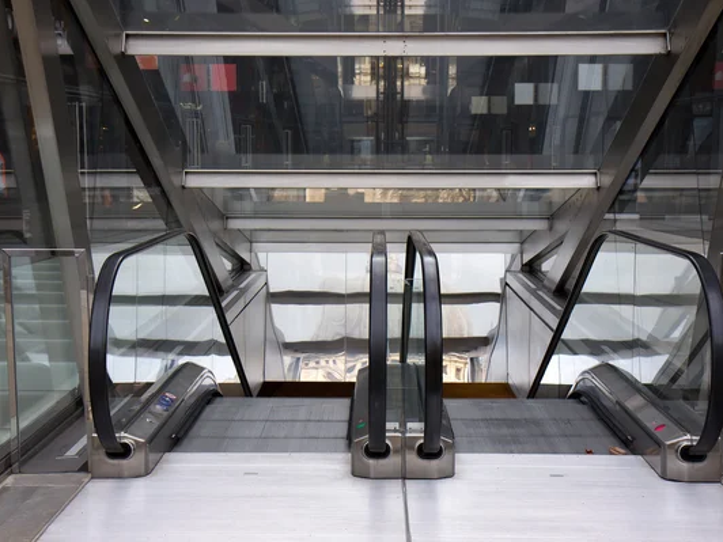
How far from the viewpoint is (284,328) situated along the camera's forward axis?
1437cm

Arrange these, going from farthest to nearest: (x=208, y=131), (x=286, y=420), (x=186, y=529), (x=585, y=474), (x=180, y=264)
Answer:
(x=208, y=131) > (x=180, y=264) > (x=286, y=420) > (x=585, y=474) > (x=186, y=529)

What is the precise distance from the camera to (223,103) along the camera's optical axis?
7.75 m

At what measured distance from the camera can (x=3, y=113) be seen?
4223 mm

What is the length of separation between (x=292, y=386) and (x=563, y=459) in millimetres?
8998

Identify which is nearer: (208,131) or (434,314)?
(434,314)

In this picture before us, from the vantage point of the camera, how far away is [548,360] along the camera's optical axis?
7882 mm

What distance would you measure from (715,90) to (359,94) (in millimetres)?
3269

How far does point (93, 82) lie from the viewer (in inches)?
231

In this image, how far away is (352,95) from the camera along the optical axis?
7686 mm

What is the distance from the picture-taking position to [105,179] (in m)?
6.10

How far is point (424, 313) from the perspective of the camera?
10.7 ft

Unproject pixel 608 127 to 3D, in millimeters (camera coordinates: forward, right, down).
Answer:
(7628, 2331, -1361)

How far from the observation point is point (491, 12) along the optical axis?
19.9 ft

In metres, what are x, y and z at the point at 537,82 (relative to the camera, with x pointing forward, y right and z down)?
(7.71, 1.68, -1.81)

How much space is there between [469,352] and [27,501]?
39.9 ft

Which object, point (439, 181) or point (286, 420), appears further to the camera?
point (439, 181)

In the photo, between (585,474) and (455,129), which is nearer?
(585,474)

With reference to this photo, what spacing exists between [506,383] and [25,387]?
390 inches

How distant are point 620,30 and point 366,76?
8.04ft

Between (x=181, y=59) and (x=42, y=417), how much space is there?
176 inches

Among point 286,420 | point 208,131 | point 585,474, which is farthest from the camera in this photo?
point 208,131

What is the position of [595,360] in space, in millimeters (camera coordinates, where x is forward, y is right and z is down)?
(5889, 1710, 654)
